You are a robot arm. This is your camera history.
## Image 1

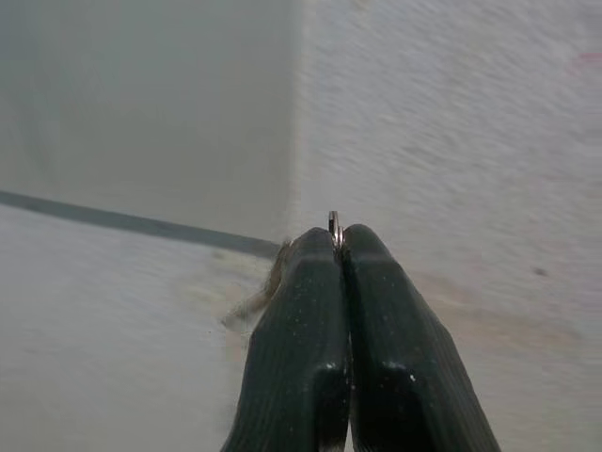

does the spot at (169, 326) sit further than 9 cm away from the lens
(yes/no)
yes
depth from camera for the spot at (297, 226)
about 14.8 cm
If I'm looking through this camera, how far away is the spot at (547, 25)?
about 10.2 cm
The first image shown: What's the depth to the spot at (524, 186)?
about 12.0 cm
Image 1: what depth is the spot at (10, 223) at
about 19.7 cm
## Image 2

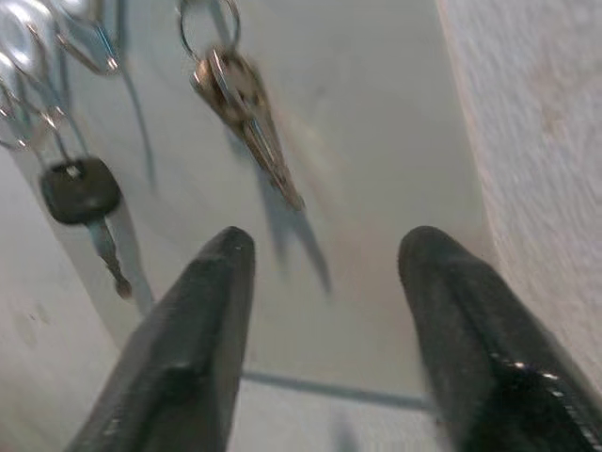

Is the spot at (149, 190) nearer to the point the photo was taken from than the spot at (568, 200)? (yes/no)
no
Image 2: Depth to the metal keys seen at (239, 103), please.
about 11.2 cm
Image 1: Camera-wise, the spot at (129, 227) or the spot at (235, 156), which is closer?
the spot at (235, 156)
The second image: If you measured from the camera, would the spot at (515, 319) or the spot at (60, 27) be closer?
the spot at (515, 319)
